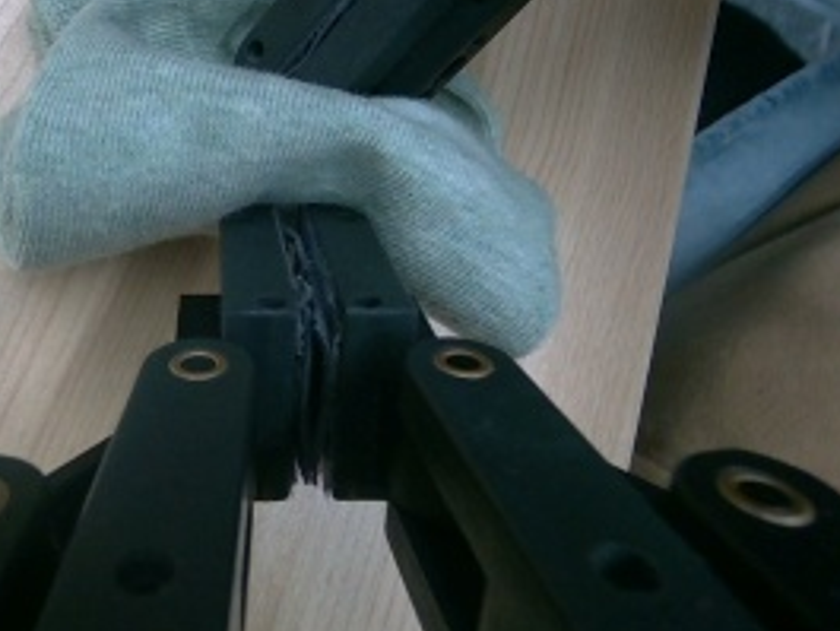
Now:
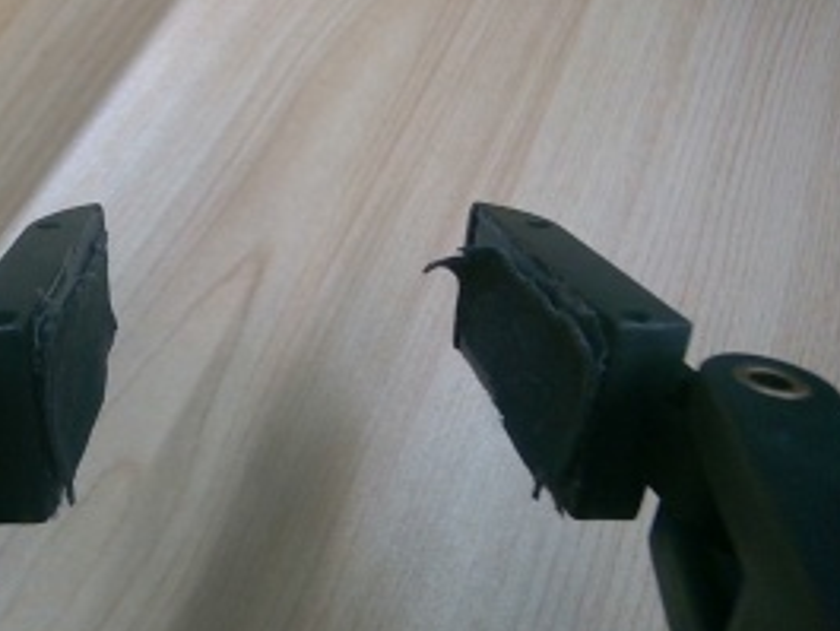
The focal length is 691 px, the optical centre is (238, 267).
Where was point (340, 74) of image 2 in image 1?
out of view
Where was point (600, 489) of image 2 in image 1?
on the gripper
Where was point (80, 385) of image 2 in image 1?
on the gripper
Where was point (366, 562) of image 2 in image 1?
out of view
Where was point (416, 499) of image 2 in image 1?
out of view
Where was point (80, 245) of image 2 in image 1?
on the gripper
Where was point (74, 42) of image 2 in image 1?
out of view
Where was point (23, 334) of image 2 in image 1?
on the gripper
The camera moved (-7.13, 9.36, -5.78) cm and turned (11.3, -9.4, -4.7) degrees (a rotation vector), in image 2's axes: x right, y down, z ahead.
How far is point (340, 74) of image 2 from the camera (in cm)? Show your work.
Same point in image 1: out of view, so can't triangulate
Depth ≈ 16.6 cm
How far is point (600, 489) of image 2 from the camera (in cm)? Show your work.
Same point in image 1: it moves with the camera, so can't triangulate
Depth ≈ 7.3 cm
